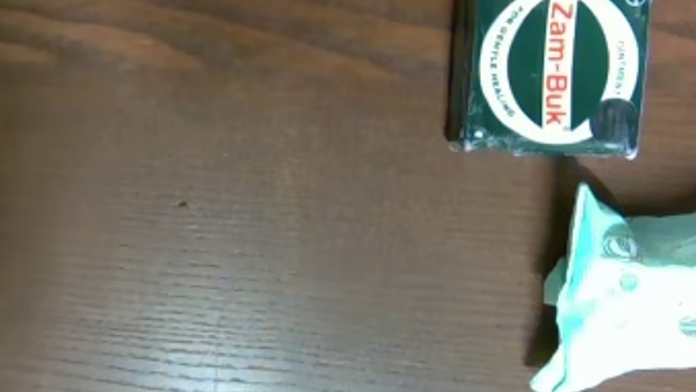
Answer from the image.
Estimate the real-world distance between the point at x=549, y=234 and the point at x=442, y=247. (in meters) The distance is about 0.042 m.
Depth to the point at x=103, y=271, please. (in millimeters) Estimated at 261 mm.
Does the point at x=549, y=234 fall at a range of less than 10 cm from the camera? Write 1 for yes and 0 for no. 0
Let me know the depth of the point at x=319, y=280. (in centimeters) Depth: 27.0 cm.
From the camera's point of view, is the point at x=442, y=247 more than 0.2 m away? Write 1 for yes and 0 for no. 1
